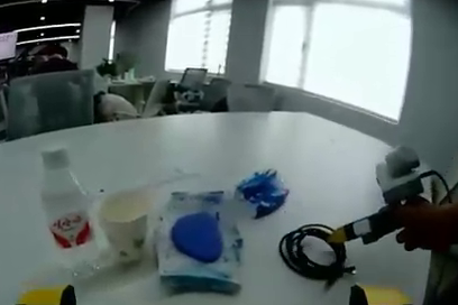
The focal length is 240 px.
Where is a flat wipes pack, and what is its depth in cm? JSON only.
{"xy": [199, 274], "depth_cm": 29.3}
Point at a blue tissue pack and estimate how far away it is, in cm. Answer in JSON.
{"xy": [264, 190], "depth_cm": 51.1}
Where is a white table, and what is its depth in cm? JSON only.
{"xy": [269, 145], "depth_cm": 80.1}
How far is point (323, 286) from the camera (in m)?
0.296
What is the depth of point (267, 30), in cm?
264.5
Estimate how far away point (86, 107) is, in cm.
97.5
